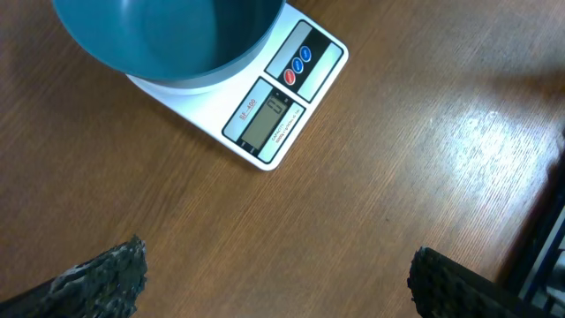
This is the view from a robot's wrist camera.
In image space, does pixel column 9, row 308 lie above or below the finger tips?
below
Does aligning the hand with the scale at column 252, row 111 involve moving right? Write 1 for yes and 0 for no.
0
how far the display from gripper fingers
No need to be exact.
20 centimeters
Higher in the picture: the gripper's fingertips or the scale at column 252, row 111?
the scale at column 252, row 111
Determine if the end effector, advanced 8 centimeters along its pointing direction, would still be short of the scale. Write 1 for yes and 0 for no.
1
